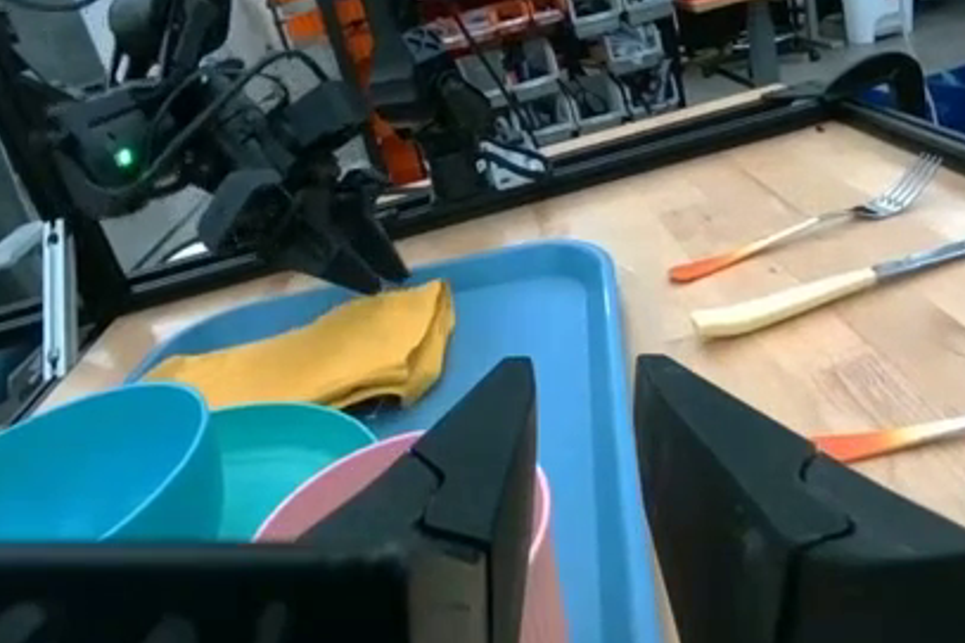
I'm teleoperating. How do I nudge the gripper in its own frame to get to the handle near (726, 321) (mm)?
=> 110 right, 128 down and 285 forward
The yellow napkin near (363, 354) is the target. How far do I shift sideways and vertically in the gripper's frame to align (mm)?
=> 97 left and 164 down
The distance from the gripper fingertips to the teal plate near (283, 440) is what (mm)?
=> 339
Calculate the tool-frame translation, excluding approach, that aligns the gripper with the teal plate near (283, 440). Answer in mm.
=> 131 left and 183 down
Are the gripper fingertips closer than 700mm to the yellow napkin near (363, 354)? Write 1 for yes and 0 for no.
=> 1
